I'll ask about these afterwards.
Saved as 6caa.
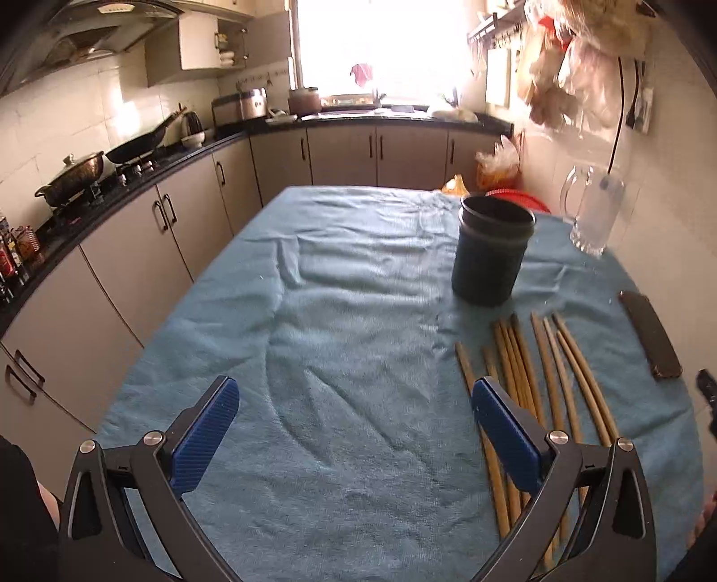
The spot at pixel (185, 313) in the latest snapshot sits 0.28 m from the camera.
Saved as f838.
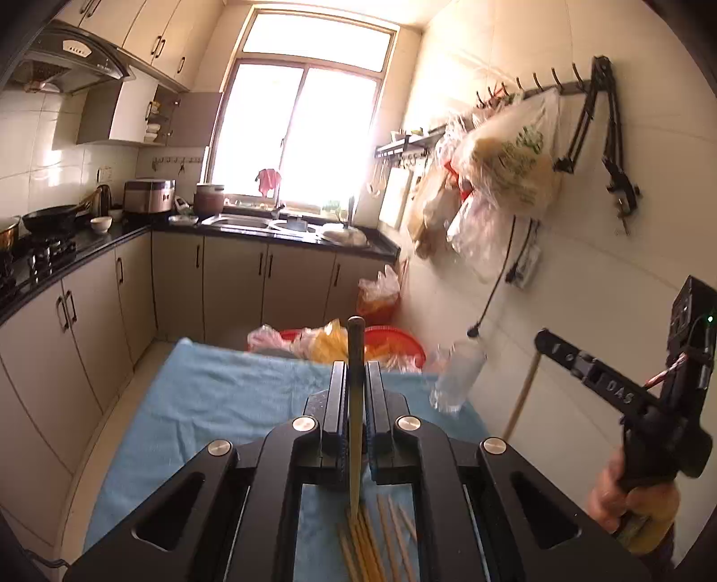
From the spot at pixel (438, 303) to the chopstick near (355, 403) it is 1.00 m.
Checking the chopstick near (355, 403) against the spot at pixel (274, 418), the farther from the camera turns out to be the spot at pixel (274, 418).
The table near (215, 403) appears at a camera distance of 0.44 m.
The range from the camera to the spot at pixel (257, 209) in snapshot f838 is 1.81 m.
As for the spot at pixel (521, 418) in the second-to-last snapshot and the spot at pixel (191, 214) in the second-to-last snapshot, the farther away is the spot at pixel (191, 214) in the second-to-last snapshot.
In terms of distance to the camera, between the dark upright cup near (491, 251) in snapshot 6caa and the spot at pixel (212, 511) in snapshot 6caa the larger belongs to the dark upright cup near (491, 251) in snapshot 6caa.
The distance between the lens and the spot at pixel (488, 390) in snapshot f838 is 0.71 m.
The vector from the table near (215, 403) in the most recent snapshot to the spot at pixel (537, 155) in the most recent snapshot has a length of 0.84 m.
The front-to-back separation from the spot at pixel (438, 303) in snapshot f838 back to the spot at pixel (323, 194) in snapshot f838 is 0.90 m.
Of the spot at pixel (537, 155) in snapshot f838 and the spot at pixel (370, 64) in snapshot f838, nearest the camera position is the spot at pixel (537, 155) in snapshot f838.
